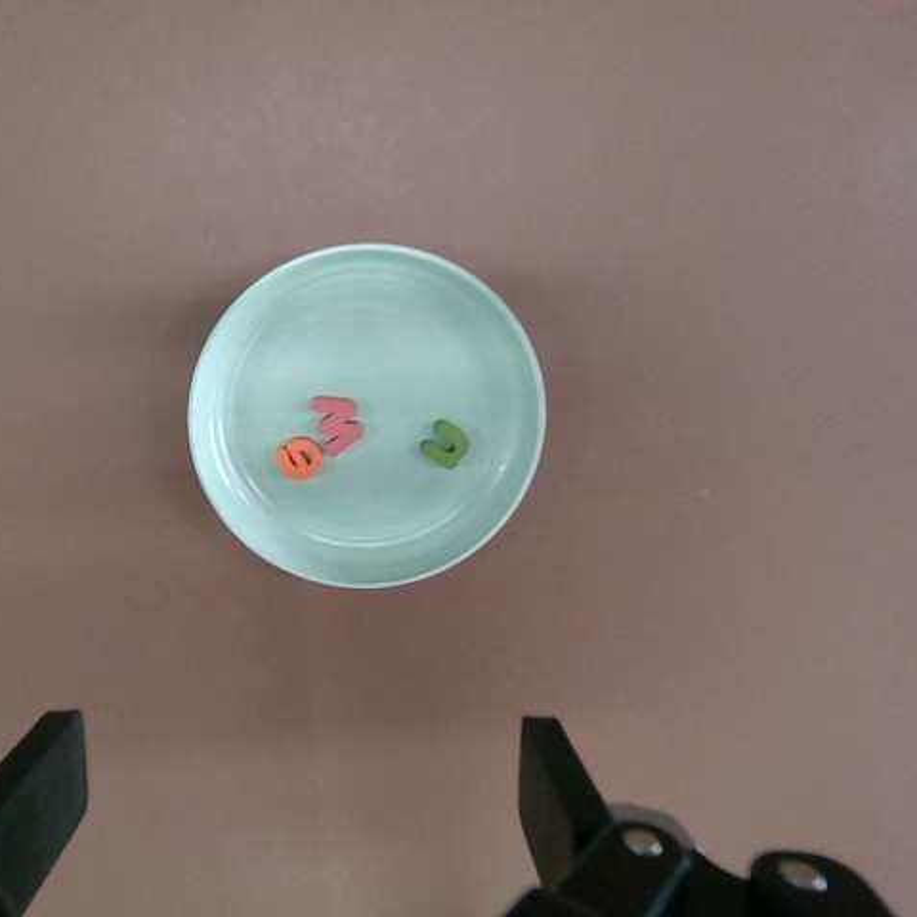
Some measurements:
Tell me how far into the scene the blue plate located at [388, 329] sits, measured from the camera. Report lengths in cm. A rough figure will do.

42

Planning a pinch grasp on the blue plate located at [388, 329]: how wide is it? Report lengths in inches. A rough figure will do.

8

